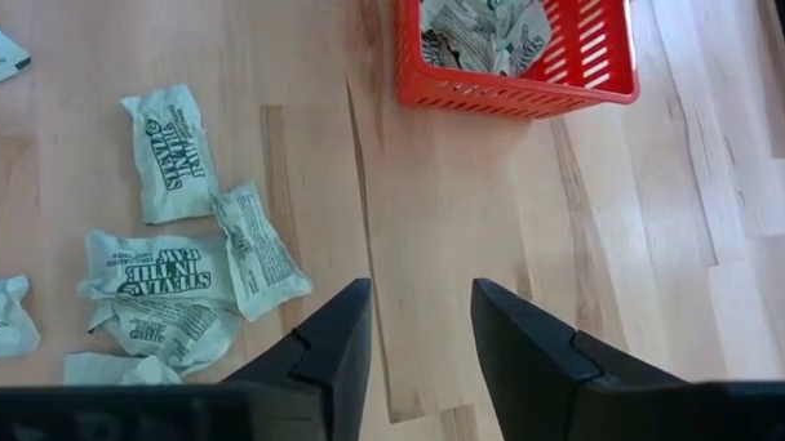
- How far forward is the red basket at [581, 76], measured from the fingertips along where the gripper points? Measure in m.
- approx. 0.138 meters
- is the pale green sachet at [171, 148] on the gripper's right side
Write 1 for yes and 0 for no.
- 0
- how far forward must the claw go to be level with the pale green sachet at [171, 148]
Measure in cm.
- approx. 8.0 centimeters
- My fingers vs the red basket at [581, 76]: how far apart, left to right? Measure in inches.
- 3.5 inches to the right
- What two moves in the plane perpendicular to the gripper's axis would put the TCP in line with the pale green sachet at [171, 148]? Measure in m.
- 0.102 meters to the left, then 0.026 meters up
